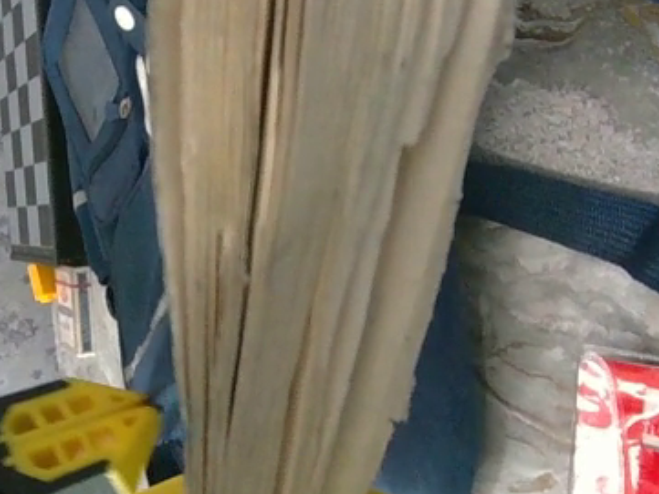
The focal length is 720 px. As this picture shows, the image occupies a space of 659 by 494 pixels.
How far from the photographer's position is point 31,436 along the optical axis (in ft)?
0.89

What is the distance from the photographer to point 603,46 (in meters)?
0.25

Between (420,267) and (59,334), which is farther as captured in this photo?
(59,334)

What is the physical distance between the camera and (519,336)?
289 millimetres

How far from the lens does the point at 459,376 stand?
27.4 cm

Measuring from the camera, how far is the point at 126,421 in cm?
29.1

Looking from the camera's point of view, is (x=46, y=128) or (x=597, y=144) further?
(x=46, y=128)

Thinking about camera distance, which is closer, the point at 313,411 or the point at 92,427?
the point at 313,411

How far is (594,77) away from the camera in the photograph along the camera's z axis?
10.01 inches

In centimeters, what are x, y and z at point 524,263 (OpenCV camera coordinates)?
(7.3, 0.6, 28.3)

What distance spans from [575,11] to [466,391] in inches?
5.57

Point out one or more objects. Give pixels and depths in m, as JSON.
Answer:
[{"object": "book", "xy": [311, 164], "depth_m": 0.051}]

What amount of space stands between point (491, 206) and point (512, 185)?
0.040ft

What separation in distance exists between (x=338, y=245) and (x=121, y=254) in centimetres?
41.1

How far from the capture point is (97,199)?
1.572 feet

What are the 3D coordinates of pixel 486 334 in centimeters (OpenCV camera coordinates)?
(6.3, 3.6, 30.1)

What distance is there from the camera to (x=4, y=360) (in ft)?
2.62

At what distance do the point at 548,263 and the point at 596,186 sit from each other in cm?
3.4
